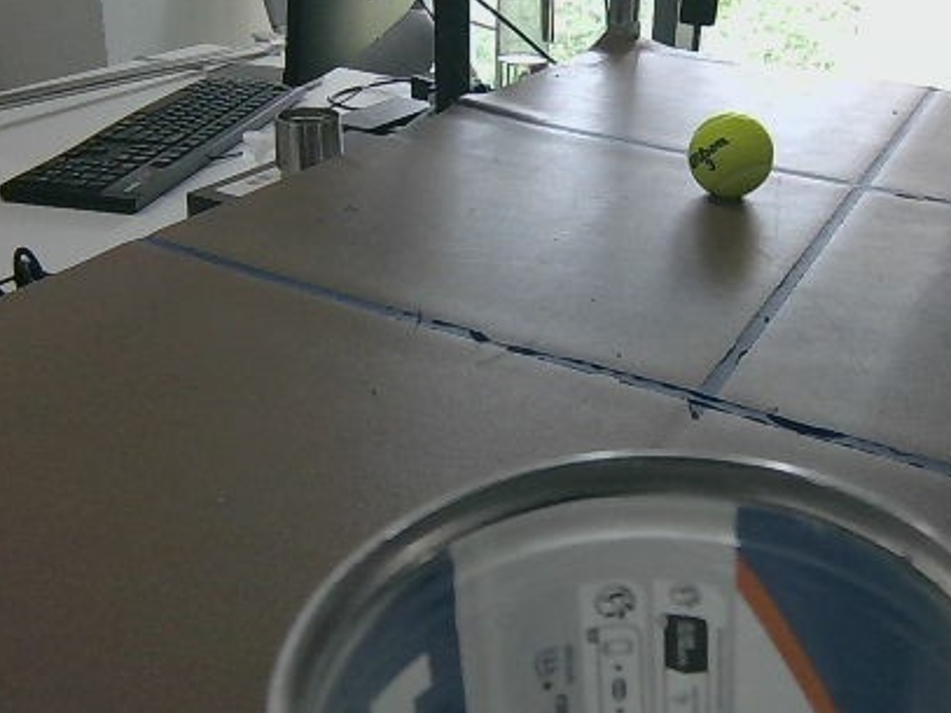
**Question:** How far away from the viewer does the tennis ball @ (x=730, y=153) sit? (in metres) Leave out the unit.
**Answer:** 0.841

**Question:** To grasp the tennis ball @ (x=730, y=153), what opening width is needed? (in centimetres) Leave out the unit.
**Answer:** 6.5

